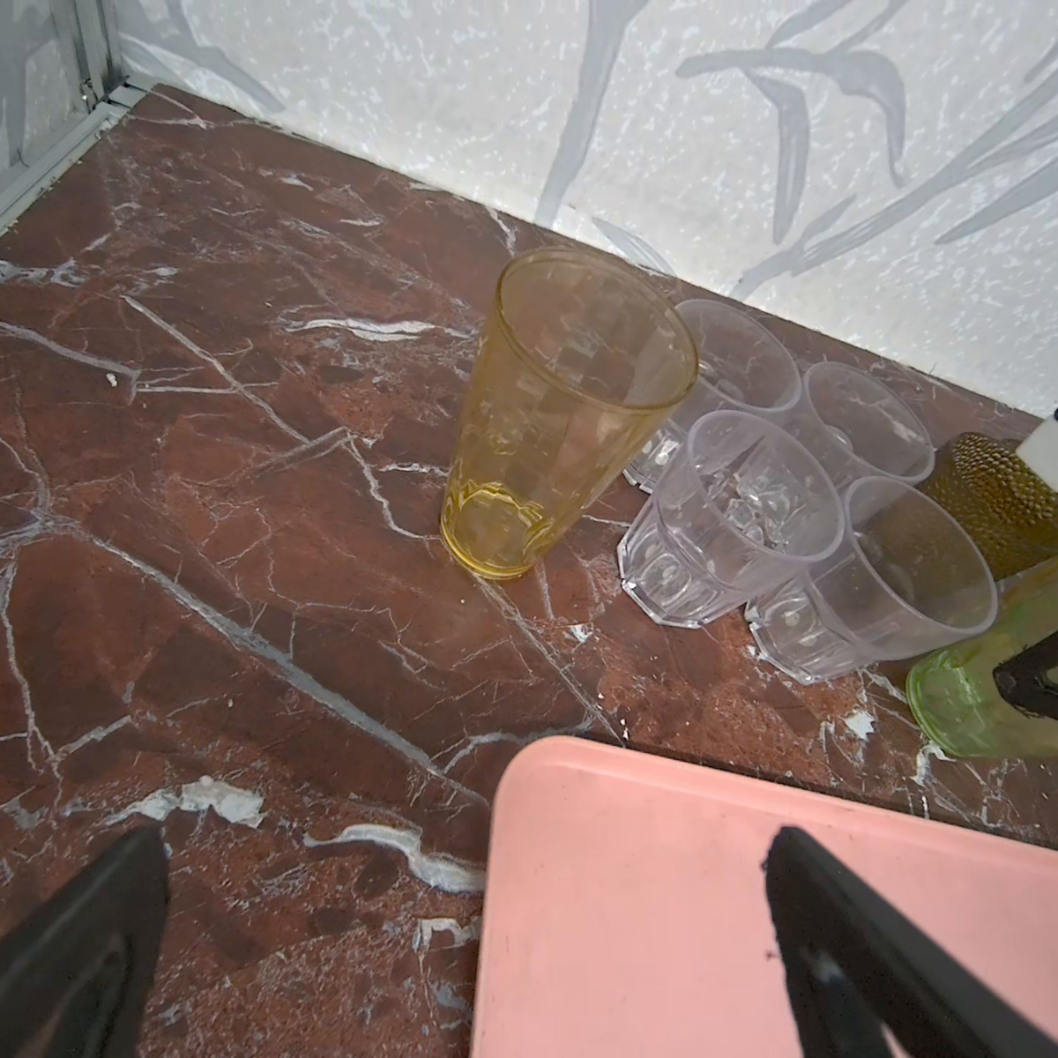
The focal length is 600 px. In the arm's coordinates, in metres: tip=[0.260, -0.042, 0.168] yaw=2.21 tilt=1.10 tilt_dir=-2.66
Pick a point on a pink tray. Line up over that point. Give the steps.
Pink tray: pixel (630, 960)
Spot straight below the gripper: (342, 933)
Error right in the image ≈ 0.116 m
Error up in the image ≈ -0.009 m
Image right, in the arm's axes = (cos(yaw), sin(yaw)) = (cos(2.21), sin(2.21)) = (-0.597, 0.803)
Image up, in the arm's axes = (-sin(yaw), cos(yaw)) = (-0.803, -0.597)
Move = error right × image right + error up × image up = 0.116 × (-0.597, 0.803) + (-0.009) × (-0.803, -0.597) = (-0.062, 0.099) m
Goal = tip + move = (0.260, -0.042) + (-0.062, 0.099) = (0.198, 0.057) m
Distance to move = √((-0.062)² + 0.099²) = 0.117 m
Already lined up (within 0.02 m)? 0.117 ≥ 0.02, so no
